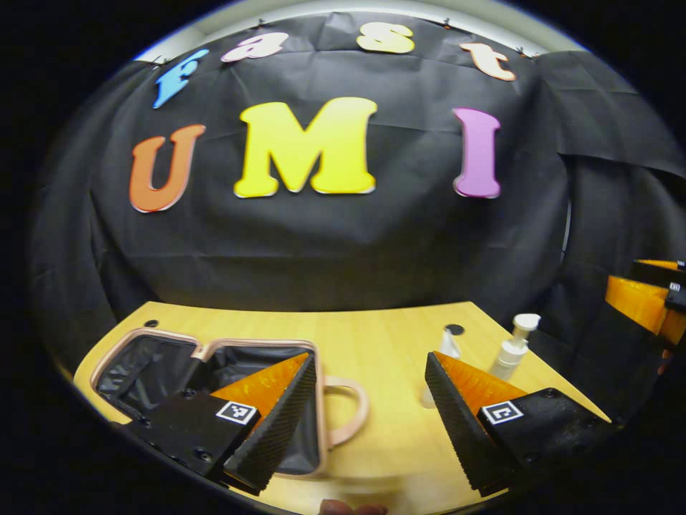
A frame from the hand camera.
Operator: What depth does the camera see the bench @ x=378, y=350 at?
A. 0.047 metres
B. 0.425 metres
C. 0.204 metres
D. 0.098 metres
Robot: B.
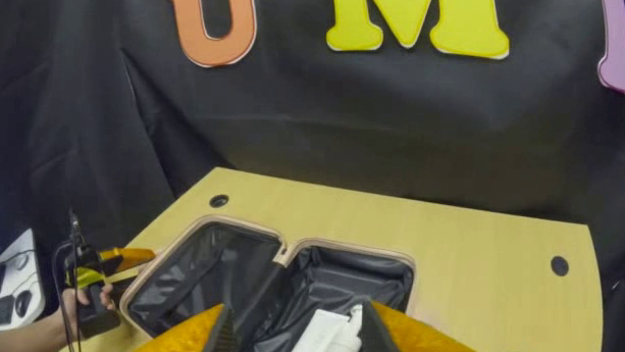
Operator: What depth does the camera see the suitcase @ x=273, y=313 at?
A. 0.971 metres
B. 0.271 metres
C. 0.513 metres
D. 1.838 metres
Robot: C.
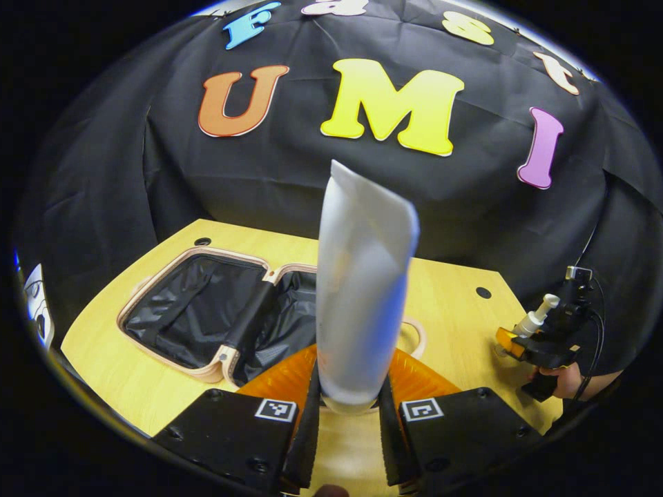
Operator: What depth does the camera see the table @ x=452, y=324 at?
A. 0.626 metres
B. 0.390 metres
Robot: B.
